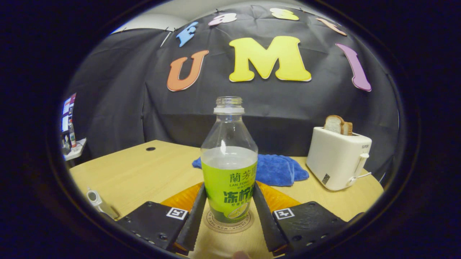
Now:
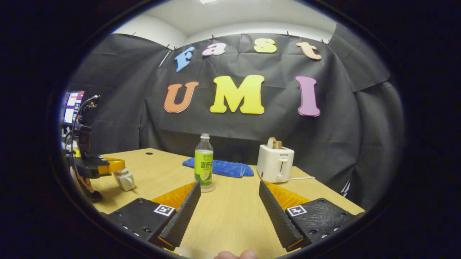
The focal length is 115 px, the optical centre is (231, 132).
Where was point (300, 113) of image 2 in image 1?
[355, 84]
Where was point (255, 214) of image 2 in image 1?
out of view
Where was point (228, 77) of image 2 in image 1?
[249, 38]
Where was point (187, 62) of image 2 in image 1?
[191, 35]
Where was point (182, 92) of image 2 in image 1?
[189, 65]
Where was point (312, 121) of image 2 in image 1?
[365, 98]
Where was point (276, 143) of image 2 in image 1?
[345, 125]
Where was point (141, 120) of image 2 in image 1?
[143, 108]
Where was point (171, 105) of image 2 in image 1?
[175, 83]
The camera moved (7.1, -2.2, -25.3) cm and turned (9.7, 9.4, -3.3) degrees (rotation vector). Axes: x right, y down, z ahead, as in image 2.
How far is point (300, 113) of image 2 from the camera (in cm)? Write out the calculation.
In image 1: (355, 84)
Lens distortion: too large to triangulate
Estimated depth ≈ 58.2 cm
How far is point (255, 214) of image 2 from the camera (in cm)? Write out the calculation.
In image 1: out of view, so can't triangulate
Estimated depth ≈ 22.4 cm
